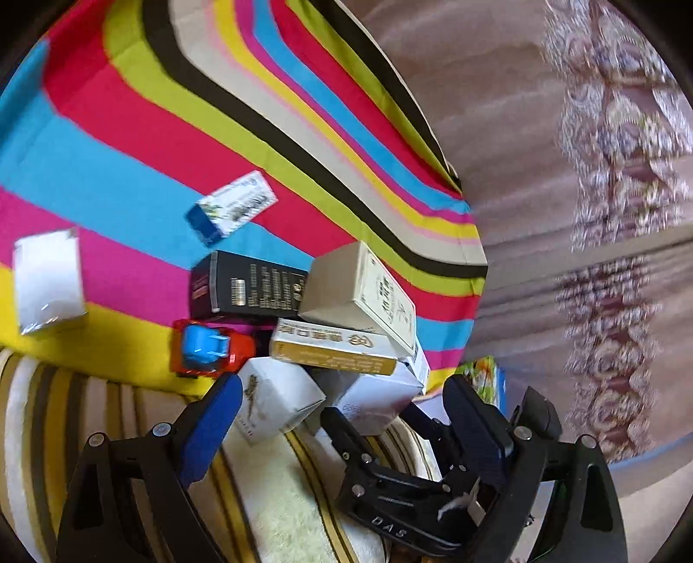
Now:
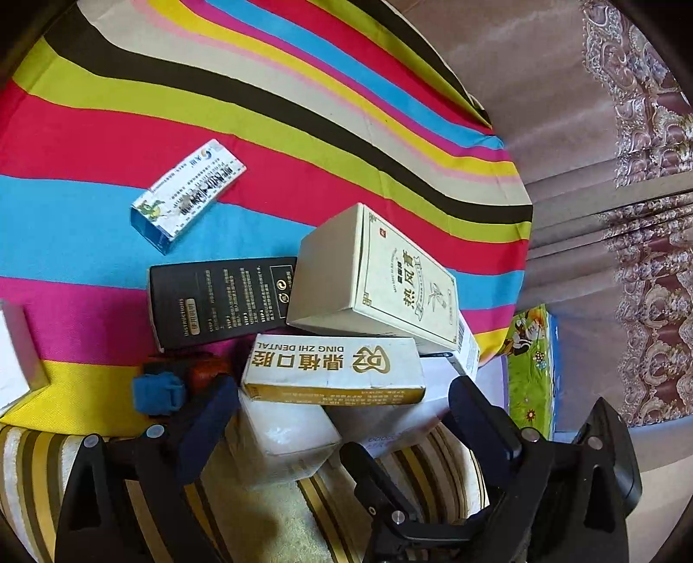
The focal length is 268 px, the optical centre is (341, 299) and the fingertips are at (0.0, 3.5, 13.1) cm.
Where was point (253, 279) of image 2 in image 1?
[280, 279]
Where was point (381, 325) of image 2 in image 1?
[368, 319]
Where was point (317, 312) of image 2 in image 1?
[326, 304]
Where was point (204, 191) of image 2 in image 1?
[249, 208]
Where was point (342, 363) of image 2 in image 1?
[342, 339]
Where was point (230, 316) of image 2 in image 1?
[262, 299]
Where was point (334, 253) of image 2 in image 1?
[341, 269]
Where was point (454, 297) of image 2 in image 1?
[413, 319]
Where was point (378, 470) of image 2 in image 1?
[351, 427]
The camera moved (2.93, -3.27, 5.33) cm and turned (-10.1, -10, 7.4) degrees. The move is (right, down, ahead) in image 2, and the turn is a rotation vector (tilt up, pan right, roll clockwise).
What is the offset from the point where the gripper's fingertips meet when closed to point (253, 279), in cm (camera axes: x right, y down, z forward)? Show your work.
In image 1: (280, 279)
Lens distortion: small
With the camera's turn undone = (280, 279) rotated by (10.1, 10, -7.4) degrees = (322, 237)
Parallax in x = 322 - 253 = 69 px
Pixels from centre = 322 - 341 = -19 px
Depth = (focal length * move right - pixels from centre * move ahead) / parallax = (268 * 2.93 - (-19) * 5.33) / 69 = (785.24 - (-101.27)) / 69 = 886.51 / 69 = 12.8 cm
Right of the camera ~ -4.4 cm
Down from the camera ~ -1.0 cm
Offset = (right, down, depth) - fingertips = (-4.4, -1.0, 12.8) - (0.0, 3.5, 13.1) = (-4.4, -4.5, -0.3) cm
Between the fingers? no
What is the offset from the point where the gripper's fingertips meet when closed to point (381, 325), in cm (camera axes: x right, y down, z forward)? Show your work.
In image 1: (368, 319)
Lens distortion: small
With the camera's turn undone = (368, 319) rotated by (10.1, 10, -7.4) degrees = (416, 265)
Parallax in y = 265 - 325 = -60 px
Pixels from centre = 265 - 299 = -34 px
Depth = (focal length * move down - pixels from centre * move ahead) / parallax = (268 * (-3.27) - (-34) * 5.33) / (-60) = (-876.36 - (-181.22)) / (-60) = -695.14 / (-60) = 11.6 cm
Right of the camera = (x - centre x) * depth / focal length = (381 - 341) * 11.6 / 268 = 1.7 cm
Down from the camera = (y - centre y) * depth / focal length = (325 - 299) * 11.6 / 268 = 1.1 cm
Offset = (right, down, depth) - fingertips = (1.7, 1.1, 11.6) - (0.0, 3.5, 13.1) = (1.7, -2.4, -1.5) cm
Between the fingers? no
